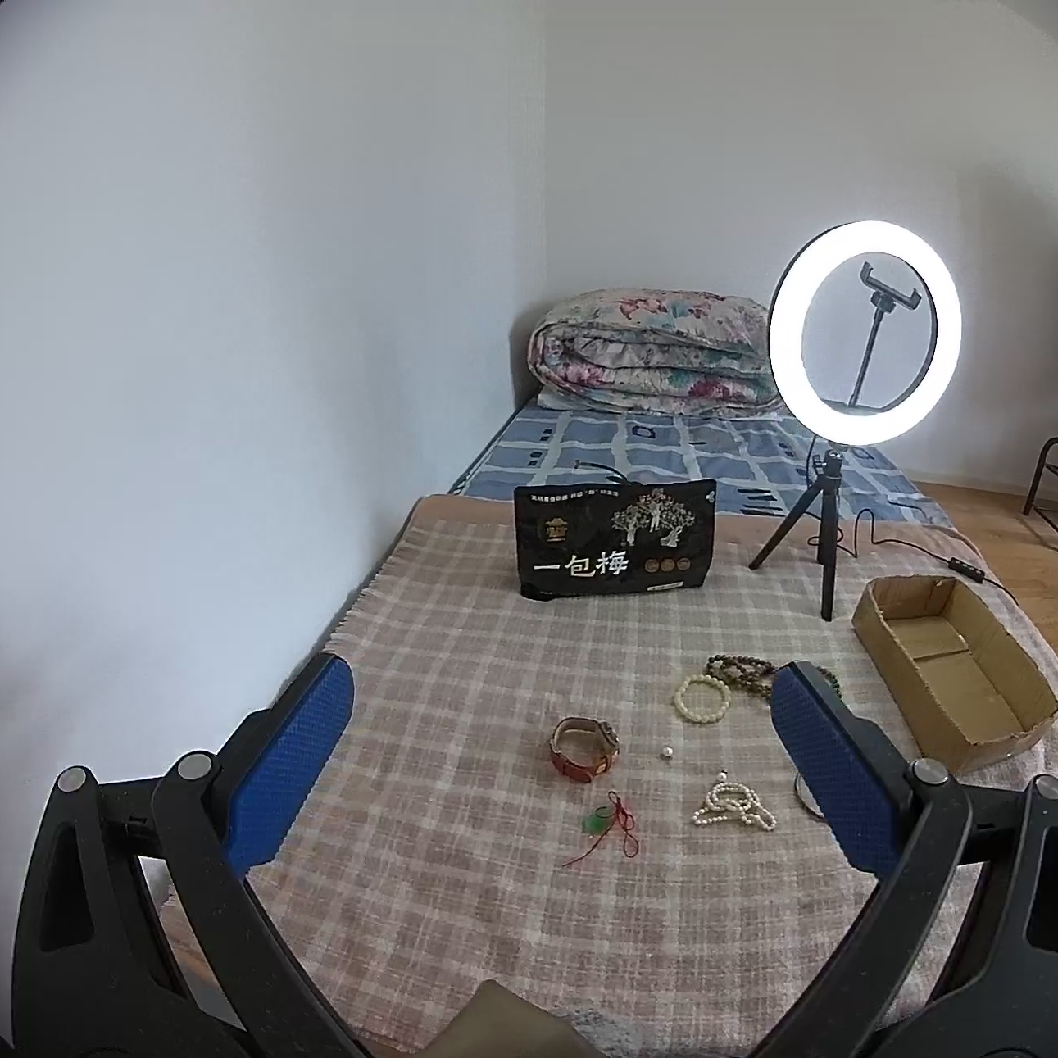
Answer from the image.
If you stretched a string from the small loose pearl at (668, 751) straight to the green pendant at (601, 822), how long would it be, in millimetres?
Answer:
92
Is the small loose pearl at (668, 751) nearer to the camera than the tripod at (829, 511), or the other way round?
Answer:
small loose pearl
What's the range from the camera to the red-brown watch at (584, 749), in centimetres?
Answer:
41.5
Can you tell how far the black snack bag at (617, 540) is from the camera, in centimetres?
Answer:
59.2
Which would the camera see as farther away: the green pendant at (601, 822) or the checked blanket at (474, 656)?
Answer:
checked blanket
